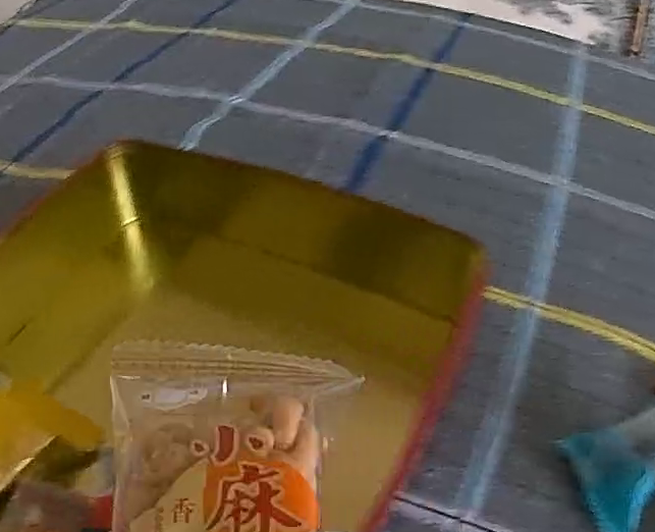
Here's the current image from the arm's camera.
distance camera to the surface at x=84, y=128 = 38 centimetres
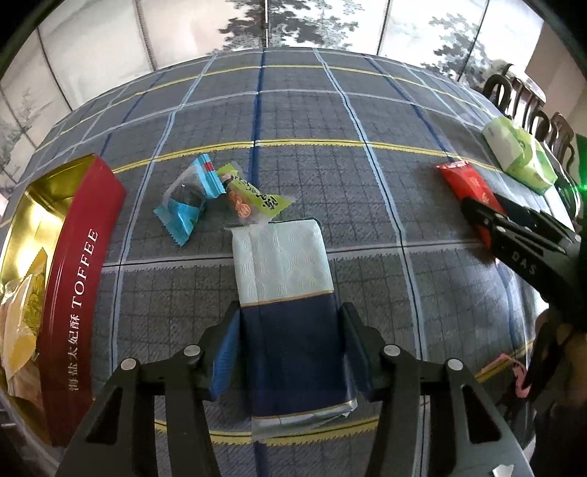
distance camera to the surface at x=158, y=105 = 23 centimetres
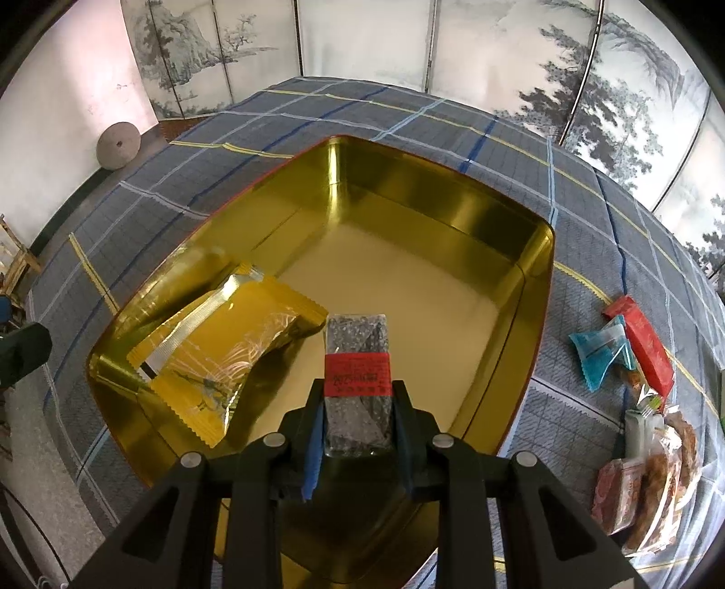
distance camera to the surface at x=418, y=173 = 18 centimetres
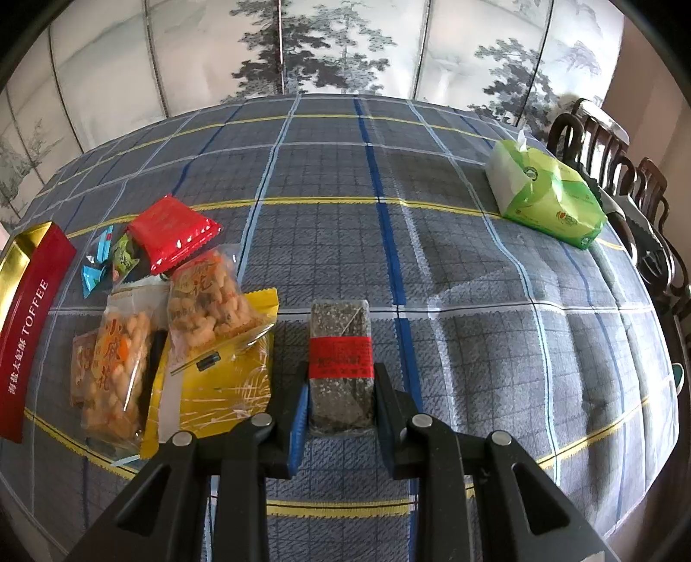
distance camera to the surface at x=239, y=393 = 11 centimetres
